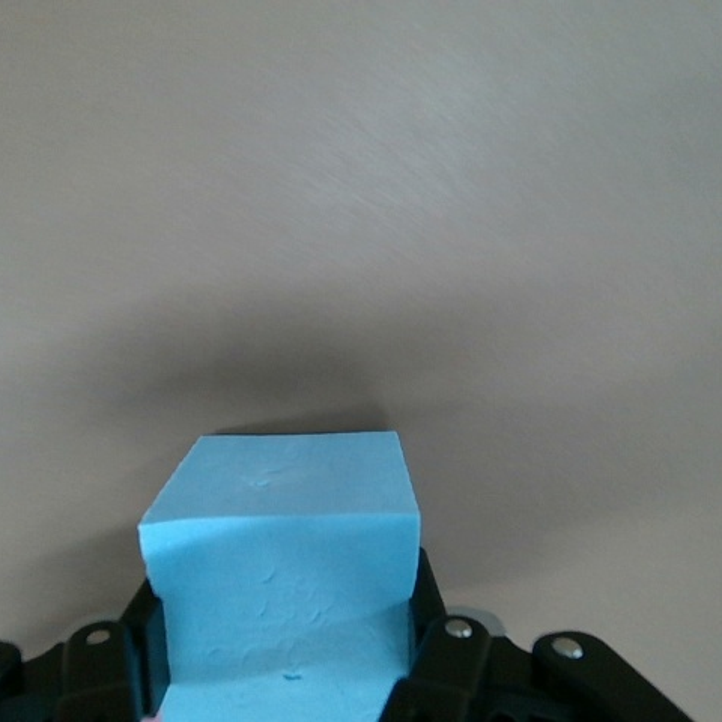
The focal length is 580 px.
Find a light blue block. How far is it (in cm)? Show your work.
Position in the image: (279, 540)
Edge pixels: (149, 576), (414, 576)
Size in pixels = 414 − 149 = 265 px
Physical size ≈ 5.6 cm
Distance = focal length × physical size ÷ size in pixels = 580 × 5.6 ÷ 265 = 12.3 cm
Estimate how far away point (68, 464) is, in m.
0.179
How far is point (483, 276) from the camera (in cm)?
16.6
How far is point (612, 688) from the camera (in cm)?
9.5
